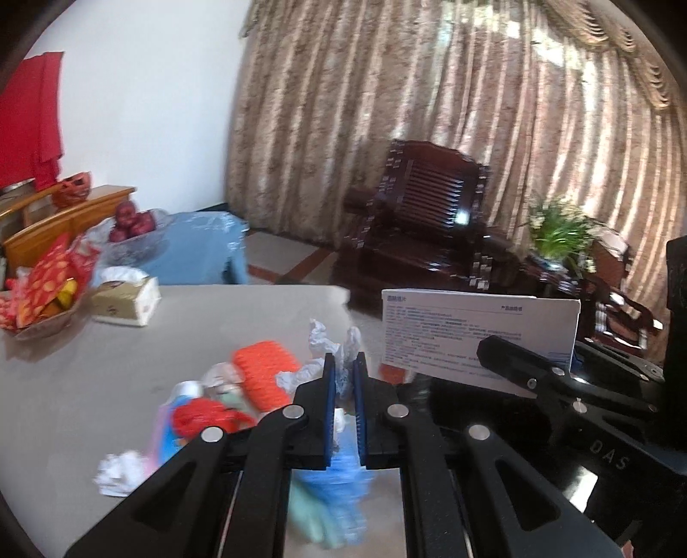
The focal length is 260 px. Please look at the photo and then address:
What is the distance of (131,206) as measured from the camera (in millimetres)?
468

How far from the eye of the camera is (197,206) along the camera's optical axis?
2.039 meters

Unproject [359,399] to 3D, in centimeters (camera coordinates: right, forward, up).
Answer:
(0.5, 8.8, -3.8)

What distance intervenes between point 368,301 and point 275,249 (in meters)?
0.929

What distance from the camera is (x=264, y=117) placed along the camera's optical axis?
1763mm

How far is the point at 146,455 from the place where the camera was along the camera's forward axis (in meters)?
0.186

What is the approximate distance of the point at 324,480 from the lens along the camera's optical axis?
17.3 cm

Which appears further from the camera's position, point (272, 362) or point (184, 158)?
point (184, 158)

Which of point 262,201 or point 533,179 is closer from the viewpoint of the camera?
point 533,179

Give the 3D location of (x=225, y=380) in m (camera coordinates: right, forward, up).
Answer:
(-0.142, 0.280, -0.106)

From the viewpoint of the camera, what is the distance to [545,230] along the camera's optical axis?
43.87 inches

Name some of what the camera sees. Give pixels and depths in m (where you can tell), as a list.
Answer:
- grey table (86, 386)
- potted plant (558, 232): 1.072 m
- tissue box (125, 301): 0.318 m
- red crumpled bag (202, 419): 0.202 m
- white tissue ball (120, 470)
- crumpled clear plastic wrapper (333, 350)

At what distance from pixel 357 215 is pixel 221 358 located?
102.2 centimetres

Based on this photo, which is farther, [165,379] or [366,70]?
[366,70]

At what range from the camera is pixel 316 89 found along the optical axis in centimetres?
162.3

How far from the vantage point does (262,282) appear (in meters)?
1.508

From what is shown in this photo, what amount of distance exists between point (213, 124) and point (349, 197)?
1692 mm

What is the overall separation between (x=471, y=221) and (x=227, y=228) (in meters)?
1.427
